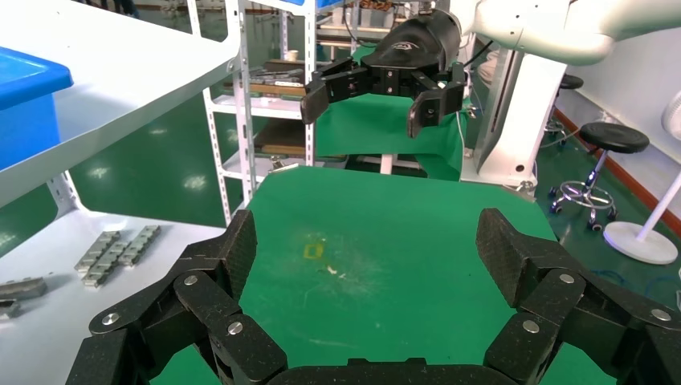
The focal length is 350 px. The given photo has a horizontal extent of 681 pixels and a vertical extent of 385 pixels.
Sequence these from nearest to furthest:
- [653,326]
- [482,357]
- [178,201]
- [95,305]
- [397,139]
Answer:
[653,326]
[482,357]
[95,305]
[397,139]
[178,201]

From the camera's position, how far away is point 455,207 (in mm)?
703

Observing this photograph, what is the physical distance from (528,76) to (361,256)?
1.495 metres

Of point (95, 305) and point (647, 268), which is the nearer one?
point (95, 305)

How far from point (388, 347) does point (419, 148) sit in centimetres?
105.3

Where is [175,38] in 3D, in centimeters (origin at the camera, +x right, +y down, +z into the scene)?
(-25.6, -24.5, 53.5)

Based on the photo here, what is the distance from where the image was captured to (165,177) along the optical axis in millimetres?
2236

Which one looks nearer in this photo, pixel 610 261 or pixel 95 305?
pixel 95 305

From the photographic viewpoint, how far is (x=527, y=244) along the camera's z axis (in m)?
0.125

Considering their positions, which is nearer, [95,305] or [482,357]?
[482,357]

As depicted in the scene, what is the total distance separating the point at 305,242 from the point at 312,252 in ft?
0.088

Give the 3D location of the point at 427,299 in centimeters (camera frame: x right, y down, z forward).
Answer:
(12.5, 14.9, 50.5)

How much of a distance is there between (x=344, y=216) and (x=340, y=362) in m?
0.291

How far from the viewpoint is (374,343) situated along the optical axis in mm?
442

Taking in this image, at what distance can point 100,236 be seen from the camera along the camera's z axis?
72.6 centimetres

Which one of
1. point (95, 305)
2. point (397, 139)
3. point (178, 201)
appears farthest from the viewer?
point (178, 201)

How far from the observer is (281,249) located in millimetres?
573

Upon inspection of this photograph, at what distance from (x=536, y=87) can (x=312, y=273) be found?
1599 millimetres

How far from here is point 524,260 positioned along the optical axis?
118 millimetres

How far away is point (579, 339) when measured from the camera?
0.334 ft

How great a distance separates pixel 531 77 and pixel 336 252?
4.986 feet

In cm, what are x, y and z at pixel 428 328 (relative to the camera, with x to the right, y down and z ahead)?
(11.6, 17.7, 46.6)

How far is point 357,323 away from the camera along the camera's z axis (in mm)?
466
